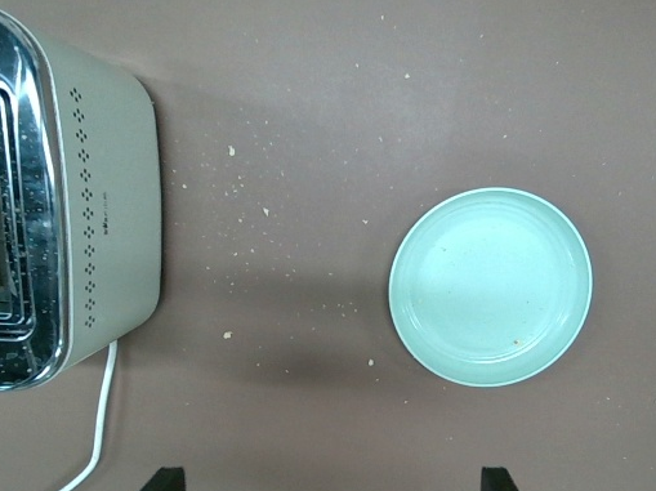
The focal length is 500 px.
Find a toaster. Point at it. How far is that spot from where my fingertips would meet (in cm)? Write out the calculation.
Where the fingertips would meet: pixel (335, 478), depth ≈ 16.4 cm
Toaster: pixel (93, 205), depth ≈ 35.5 cm
Forward = object depth − fingertip depth = 35.5 − 16.4 = 19.1 cm
Right of the fingertips ≈ -18.5 cm
Down from the fingertips ≈ -12.2 cm
Distance = √(forward² + right² + down²) = √(19.1² + (-18.5)² + (-12.2)²) = 29.3 cm
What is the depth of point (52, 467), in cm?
54.9
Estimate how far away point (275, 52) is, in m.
0.465
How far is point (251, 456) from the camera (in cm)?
55.1
